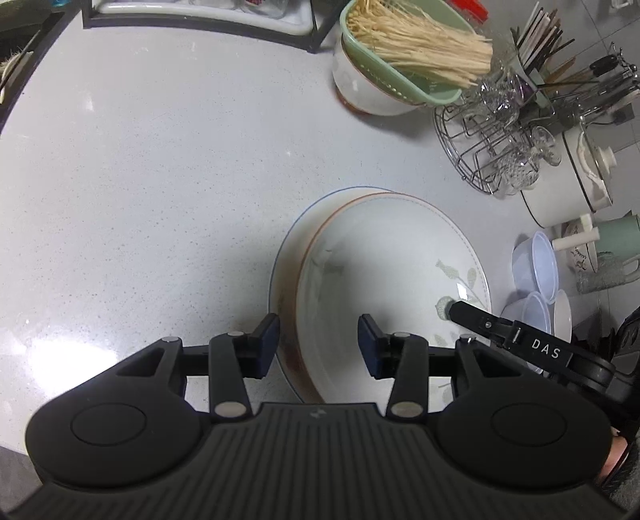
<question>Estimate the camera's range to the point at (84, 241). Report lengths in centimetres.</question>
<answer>16.5 centimetres.</answer>
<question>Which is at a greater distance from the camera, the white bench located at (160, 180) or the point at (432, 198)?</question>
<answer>The point at (432, 198).</answer>
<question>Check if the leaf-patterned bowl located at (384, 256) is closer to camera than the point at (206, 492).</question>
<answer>No.</answer>
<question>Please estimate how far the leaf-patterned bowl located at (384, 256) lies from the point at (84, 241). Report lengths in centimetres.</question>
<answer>22.6 centimetres.</answer>
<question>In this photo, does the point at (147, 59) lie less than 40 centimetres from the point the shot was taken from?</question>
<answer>Yes.</answer>
